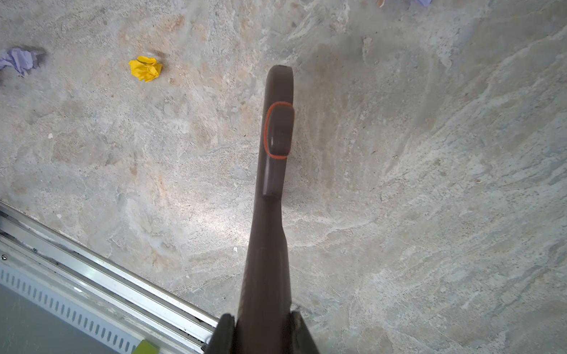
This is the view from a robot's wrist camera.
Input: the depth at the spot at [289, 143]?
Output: 0.139 m.
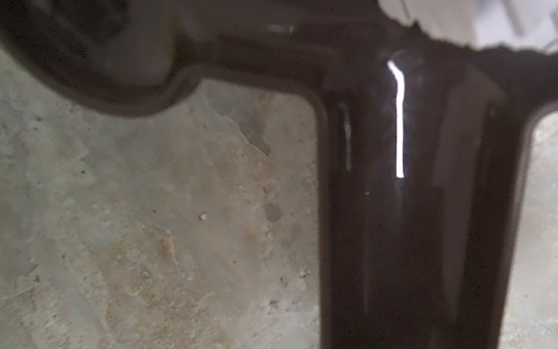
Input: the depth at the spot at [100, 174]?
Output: 0.129 m.
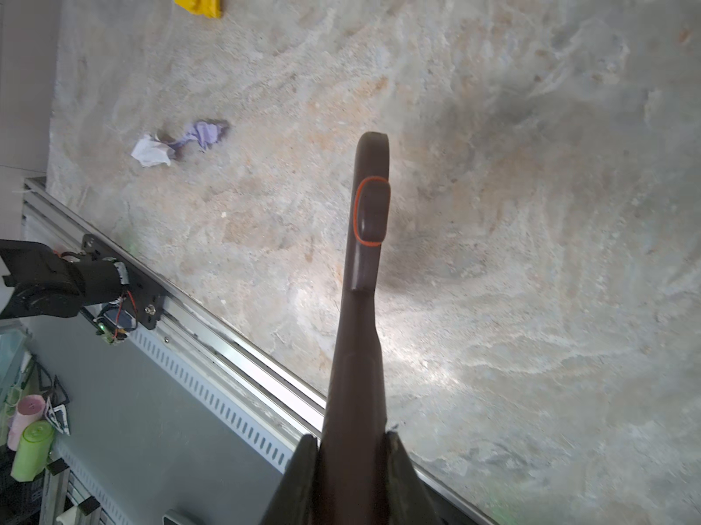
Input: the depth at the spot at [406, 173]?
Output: 0.302 m.
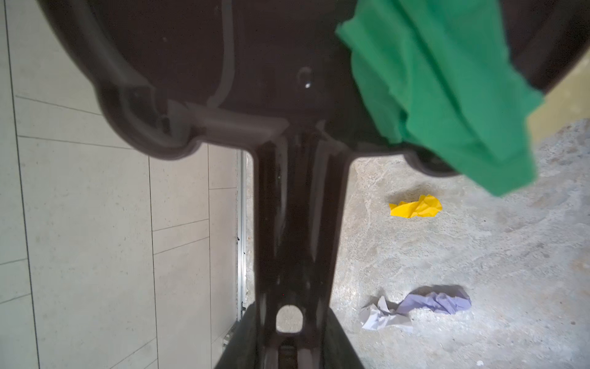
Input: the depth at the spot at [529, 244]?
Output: 0.267 m.
